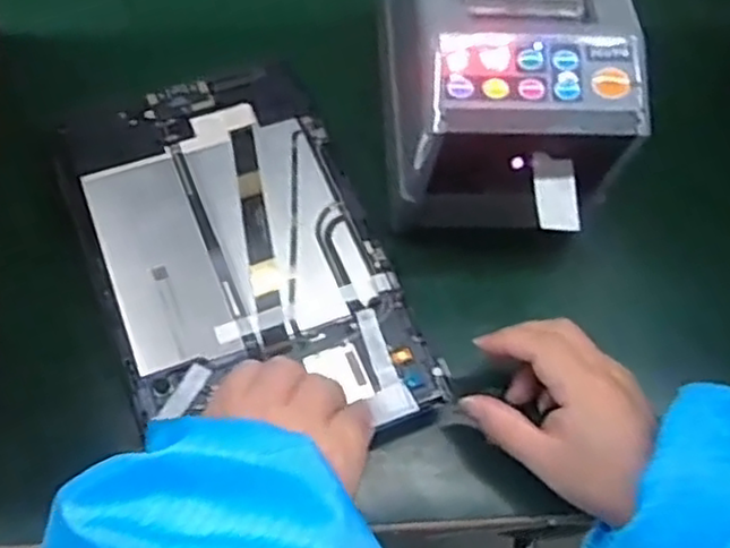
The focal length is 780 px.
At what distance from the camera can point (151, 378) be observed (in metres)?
0.388

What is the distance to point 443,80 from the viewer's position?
0.364 m

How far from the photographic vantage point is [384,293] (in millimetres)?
422

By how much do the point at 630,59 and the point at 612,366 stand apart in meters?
0.147

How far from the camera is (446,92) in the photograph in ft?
1.188

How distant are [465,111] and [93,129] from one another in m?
0.225

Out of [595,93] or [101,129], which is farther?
[101,129]

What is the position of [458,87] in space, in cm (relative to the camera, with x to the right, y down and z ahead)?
(4.4, -8.7, 36.3)

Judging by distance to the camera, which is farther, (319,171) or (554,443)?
(319,171)

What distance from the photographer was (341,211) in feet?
1.461

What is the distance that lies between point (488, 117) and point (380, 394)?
0.147 meters

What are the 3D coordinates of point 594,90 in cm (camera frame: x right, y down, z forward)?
(10.9, -8.7, 37.0)

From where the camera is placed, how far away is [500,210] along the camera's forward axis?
0.419m

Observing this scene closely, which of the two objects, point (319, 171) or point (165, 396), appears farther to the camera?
point (319, 171)

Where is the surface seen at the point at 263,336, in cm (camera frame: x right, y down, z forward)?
(-5.3, 3.3, 40.7)

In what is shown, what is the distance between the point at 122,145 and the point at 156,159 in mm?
22

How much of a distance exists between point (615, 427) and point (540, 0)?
21.3cm

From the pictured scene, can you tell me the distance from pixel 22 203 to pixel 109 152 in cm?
5.6

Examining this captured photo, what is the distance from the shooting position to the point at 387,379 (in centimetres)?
40.0

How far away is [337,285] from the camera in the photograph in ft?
1.397

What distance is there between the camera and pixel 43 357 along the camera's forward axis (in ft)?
1.426

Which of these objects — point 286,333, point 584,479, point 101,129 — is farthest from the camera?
point 101,129

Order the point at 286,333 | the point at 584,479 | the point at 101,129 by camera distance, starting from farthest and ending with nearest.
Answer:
1. the point at 101,129
2. the point at 286,333
3. the point at 584,479
